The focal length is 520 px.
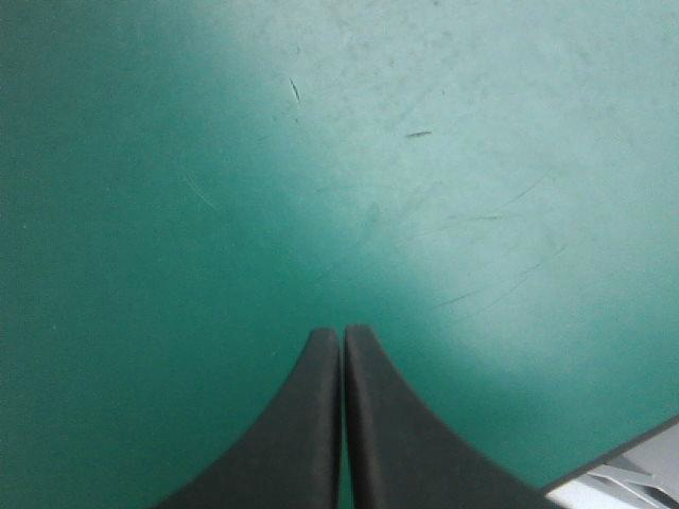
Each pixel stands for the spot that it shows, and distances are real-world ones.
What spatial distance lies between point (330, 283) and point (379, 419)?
0.371ft

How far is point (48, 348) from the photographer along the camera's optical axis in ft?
0.66

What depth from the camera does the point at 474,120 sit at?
0.19m

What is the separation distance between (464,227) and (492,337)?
4.0 cm

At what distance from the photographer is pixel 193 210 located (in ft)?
0.66

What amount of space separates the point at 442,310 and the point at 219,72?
0.12 metres

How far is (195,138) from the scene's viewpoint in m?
0.20

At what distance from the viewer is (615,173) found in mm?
183

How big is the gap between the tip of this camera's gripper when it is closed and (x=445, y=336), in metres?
0.07

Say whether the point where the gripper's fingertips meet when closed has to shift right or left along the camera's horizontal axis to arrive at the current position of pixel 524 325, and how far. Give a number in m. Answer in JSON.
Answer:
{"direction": "right", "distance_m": 0.064}

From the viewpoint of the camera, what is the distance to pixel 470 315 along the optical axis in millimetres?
184

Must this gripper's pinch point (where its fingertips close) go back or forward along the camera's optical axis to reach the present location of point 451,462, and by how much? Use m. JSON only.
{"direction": "back", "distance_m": 0.053}

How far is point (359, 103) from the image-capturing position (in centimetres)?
19.6

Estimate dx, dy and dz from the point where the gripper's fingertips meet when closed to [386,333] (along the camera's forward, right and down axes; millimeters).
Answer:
(67, 17, 6)

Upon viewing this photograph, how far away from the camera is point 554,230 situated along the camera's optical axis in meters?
0.18

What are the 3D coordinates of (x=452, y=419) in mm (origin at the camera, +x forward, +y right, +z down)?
(182, 40, 66)

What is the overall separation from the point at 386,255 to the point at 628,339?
0.09 metres

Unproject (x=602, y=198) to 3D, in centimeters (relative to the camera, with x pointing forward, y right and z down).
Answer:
(18.3, 9.2, -1.0)

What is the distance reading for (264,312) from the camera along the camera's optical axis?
0.634 ft

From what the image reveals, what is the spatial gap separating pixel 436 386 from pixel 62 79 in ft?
0.61

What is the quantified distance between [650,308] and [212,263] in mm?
154

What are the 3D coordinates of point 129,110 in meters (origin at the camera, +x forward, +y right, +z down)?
(0.207, -0.080, -0.046)
